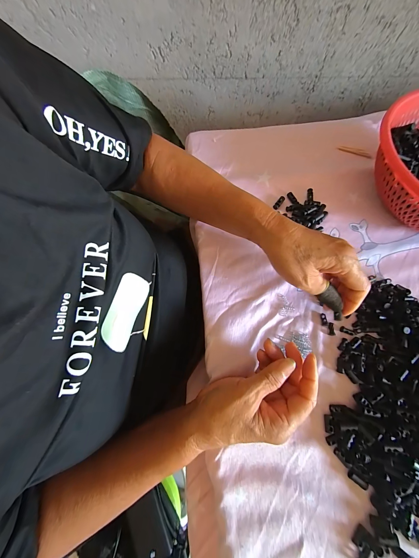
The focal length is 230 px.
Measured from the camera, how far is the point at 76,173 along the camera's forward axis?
20.4cm

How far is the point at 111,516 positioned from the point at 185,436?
124 millimetres

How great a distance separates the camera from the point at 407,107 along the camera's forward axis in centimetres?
34.8

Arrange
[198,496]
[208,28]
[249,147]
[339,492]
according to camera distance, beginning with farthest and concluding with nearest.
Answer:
[208,28]
[249,147]
[198,496]
[339,492]

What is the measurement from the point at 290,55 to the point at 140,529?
111.5cm

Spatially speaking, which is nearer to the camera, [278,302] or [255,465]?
[255,465]

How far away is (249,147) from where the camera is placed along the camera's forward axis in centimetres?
42.8

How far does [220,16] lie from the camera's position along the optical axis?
47.8 centimetres

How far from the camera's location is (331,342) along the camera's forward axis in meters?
0.30

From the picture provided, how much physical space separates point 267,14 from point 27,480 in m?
0.82

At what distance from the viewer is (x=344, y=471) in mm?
250

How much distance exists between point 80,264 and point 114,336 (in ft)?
0.25

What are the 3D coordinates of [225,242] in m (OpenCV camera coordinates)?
(0.024, -0.056, 0.352)

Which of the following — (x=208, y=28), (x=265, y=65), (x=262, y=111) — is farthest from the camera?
(x=262, y=111)

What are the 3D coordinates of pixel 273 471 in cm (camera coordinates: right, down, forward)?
(7.1, 21.1, 24.9)

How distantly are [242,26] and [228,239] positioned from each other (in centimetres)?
50.6

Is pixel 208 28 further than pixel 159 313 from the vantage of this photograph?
Yes

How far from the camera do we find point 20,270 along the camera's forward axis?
0.15m

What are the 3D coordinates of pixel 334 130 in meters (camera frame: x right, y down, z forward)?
(0.243, -0.288, 0.441)

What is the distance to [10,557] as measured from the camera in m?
0.20

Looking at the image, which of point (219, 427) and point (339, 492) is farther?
point (339, 492)

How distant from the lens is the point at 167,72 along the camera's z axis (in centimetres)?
56.1

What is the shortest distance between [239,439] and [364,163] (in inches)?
18.90
